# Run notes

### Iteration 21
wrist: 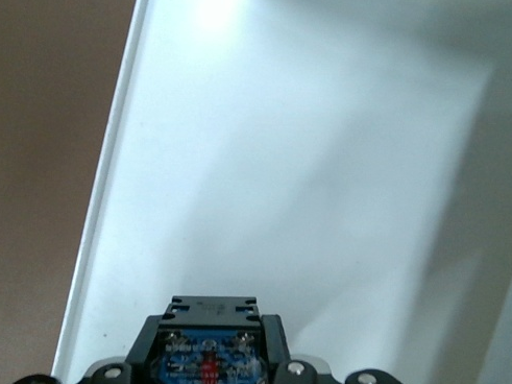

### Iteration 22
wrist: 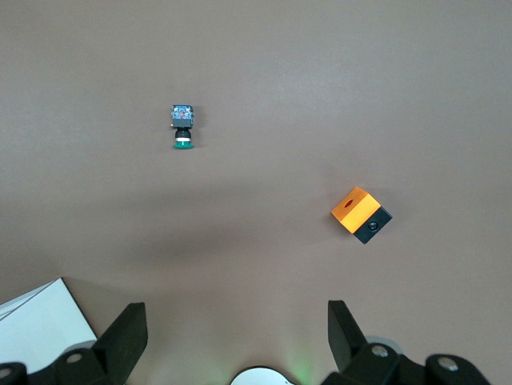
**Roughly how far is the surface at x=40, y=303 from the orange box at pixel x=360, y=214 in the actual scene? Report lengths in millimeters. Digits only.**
619

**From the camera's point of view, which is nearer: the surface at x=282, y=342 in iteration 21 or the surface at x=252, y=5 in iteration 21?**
surface at x=282, y=342 in iteration 21

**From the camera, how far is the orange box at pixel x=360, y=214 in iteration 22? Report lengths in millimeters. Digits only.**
552

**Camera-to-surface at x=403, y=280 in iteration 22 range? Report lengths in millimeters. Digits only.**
657

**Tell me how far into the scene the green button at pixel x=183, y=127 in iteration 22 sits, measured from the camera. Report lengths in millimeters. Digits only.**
575

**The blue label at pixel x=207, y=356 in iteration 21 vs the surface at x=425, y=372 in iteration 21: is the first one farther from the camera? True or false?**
false

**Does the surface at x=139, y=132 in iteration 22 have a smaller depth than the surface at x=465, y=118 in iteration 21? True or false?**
false

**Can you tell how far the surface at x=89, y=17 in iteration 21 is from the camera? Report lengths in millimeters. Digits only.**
298

